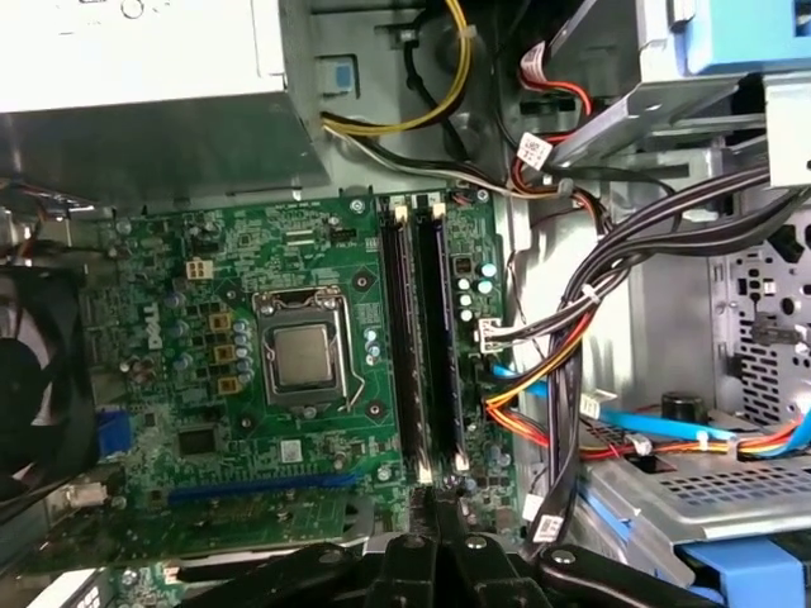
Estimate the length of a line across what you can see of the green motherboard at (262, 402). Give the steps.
Real size ≈ 17.9 cm
Edges: (245, 207), (276, 547)
Size in the image = √((276 - 245)² + (547 - 207)²) = 341 px
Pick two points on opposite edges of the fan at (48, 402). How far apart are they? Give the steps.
Real size ≈ 9.3 cm
Edges: (48, 269), (48, 490)
Size in the image = 490 - 269 = 221 px
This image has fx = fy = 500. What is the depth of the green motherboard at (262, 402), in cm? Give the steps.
Depth = focal length × real size / size in the image = 500 × 17.9 / 341 = 26.2 cm
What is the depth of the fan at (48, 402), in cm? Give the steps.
Depth = focal length × real size / size in the image = 500 × 9.3 / 221 = 21.0 cm
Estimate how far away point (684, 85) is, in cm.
15.2
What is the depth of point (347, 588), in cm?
9.8
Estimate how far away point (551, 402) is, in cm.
25.4
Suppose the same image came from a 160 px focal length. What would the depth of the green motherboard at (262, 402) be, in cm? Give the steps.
Depth = focal length × real size / size in the image = 160 × 17.9 / 341 = 8.4 cm
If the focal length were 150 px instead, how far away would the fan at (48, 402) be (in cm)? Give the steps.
Depth = focal length × real size / size in the image = 150 × 9.3 / 221 = 6.3 cm
